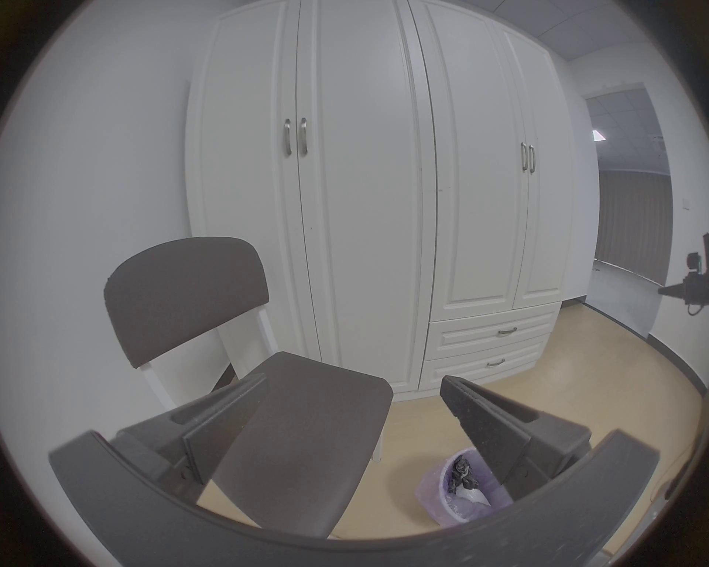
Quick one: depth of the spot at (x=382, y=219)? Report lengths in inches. 20.9 in
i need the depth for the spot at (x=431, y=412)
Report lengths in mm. 727 mm
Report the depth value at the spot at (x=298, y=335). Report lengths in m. 0.645 m
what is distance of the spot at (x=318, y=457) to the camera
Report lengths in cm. 25.2 cm
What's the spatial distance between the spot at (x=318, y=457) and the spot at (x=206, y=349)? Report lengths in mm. 823 mm
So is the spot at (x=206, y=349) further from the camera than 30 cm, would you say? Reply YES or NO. YES
